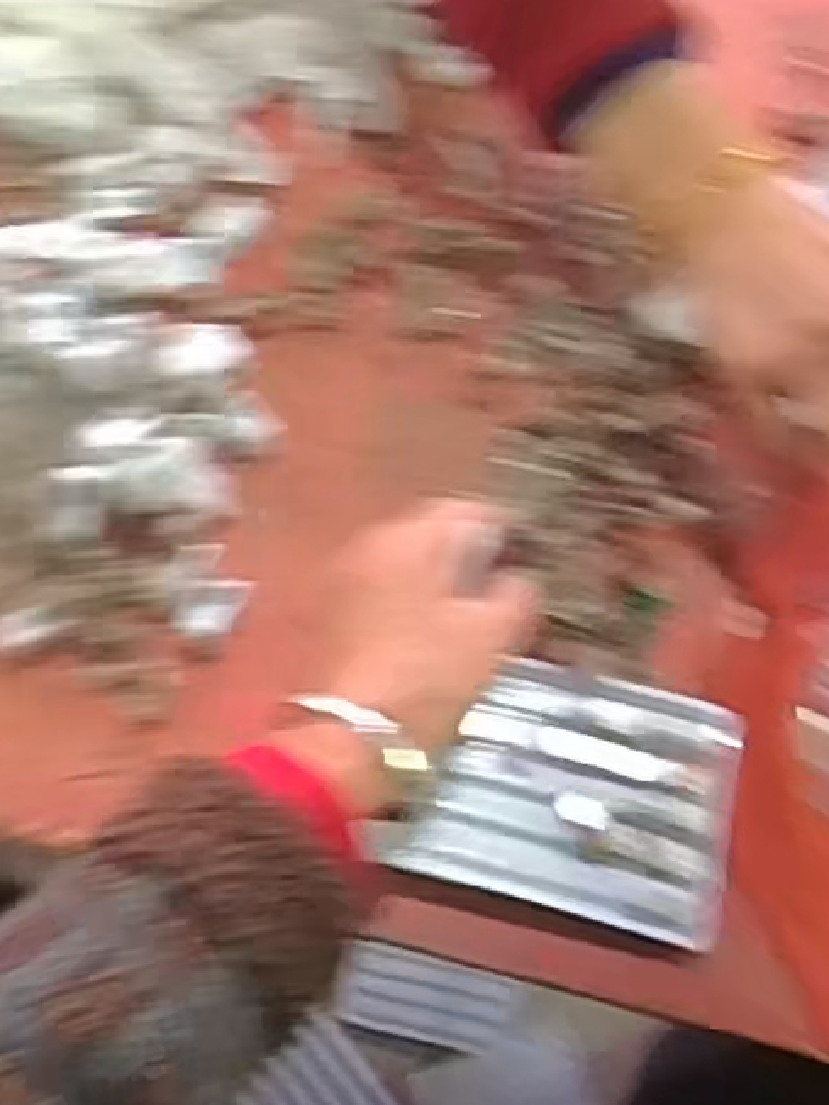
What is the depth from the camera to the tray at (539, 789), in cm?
46.8
